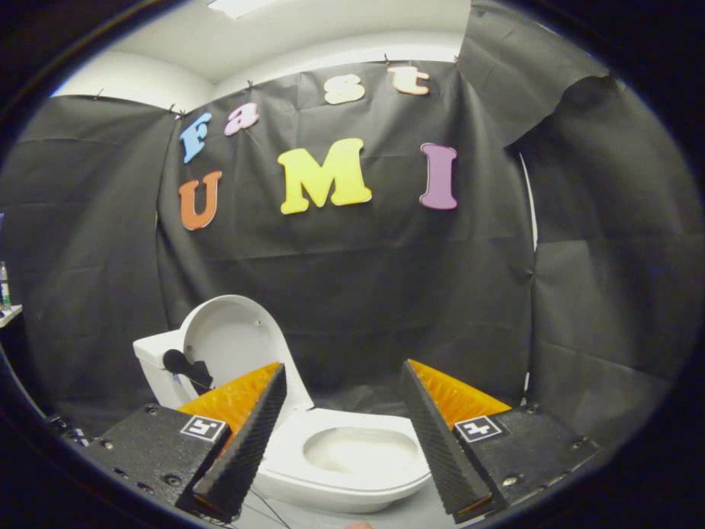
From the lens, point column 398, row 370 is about 1021 millimetres away.
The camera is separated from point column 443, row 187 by 894 millimetres.
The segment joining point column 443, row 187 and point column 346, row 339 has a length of 848 millimetres.
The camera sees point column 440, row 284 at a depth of 953 millimetres.
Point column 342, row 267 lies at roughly 1015 millimetres from the camera.
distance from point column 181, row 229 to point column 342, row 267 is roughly 953 millimetres
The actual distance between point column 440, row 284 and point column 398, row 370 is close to 495 millimetres.
